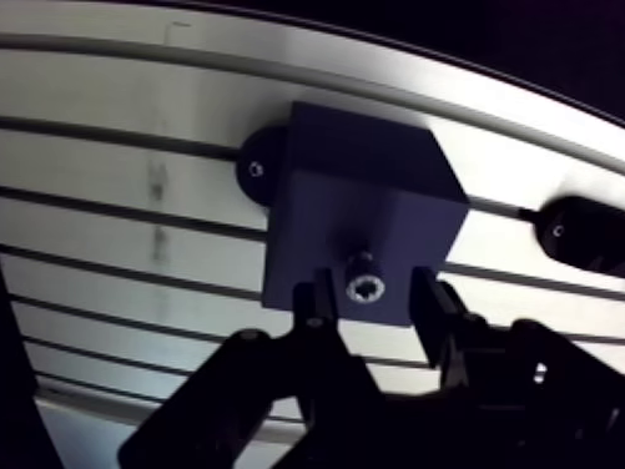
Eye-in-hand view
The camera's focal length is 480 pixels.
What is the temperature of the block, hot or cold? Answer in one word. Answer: Unknown
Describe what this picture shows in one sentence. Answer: A dark gripper reaches toward a dark bluish block with a round metal fitting on its front, set on a pale surface with parallel dark grooves.
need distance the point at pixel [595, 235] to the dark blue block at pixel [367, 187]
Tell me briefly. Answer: About 6.8 inches, straight-line.
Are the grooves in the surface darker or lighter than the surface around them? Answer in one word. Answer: Darker
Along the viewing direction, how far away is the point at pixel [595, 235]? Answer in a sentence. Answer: It's 10.2 inches away.
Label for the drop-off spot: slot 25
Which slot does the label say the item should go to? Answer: Slot 25
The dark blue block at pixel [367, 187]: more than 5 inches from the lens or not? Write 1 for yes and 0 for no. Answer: 1
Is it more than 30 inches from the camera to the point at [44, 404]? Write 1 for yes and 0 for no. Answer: 0
